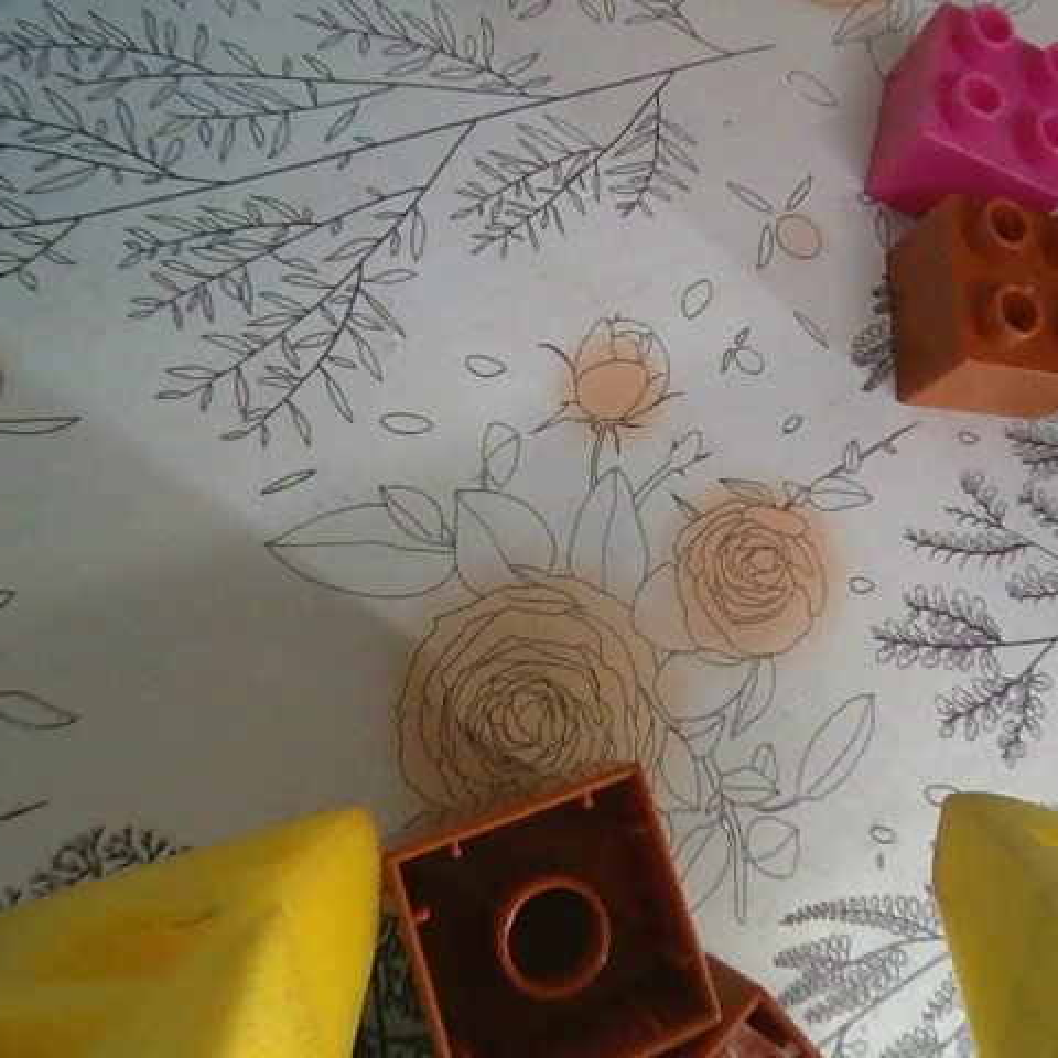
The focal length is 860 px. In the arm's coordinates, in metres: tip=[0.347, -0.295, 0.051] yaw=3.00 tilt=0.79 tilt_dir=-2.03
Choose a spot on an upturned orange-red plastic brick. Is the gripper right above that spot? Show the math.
Upturned orange-red plastic brick: at (554, 926)
Going straight down, the gripper lands at: (620, 836)
Error right in the picture ≈ -0.008 m
Error up in the picture ≈ -0.010 m
Picture right, in the arm's axes = (cos(yaw), sin(yaw)) = (cos(3.00), sin(3.00)) = (-0.990, 0.141)
Picture up, in the arm's axes = (-sin(yaw), cos(yaw)) = (-0.141, -0.990)
Move = error right * picture right + error up * picture up = -0.008 * (-0.990, 0.141) + (-0.010) * (-0.141, -0.990) = (0.009, 0.009) m
Target = tip + move = (0.347, -0.295) + (0.009, 0.009) = (0.356, -0.286) m
Length of the move = sqrt(0.009^2 + 0.009^2) = 0.013 m
Lined up (within 0.02 m)? 0.013 < 0.02, so yes
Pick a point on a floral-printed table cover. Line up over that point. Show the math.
Floral-printed table cover: at (261, 508)
Going straight down, the gripper lands at: (620, 836)
Error right in the picture ≈ -0.049 m
Error up in the picture ≈ 0.045 m
Picture right, in the arm's axes = (cos(yaw), sin(yaw)) = (cos(3.00), sin(3.00)) = (-0.990, 0.141)
Picture up, in the arm's axes = (-sin(yaw), cos(yaw)) = (-0.141, -0.990)
Move = error right * picture right + error up * picture up = -0.049 * (-0.990, 0.141) + 0.045 * (-0.141, -0.990) = (0.042, -0.051) m
Target = tip + move = (0.347, -0.295) + (0.042, -0.051) = (0.389, -0.346) m
Length of the move = sqrt(0.042^2 + (-0.051)^2) = 0.066 m
Lined up to begin with (within 0.02 m)? 0.066 >= 0.02, so no
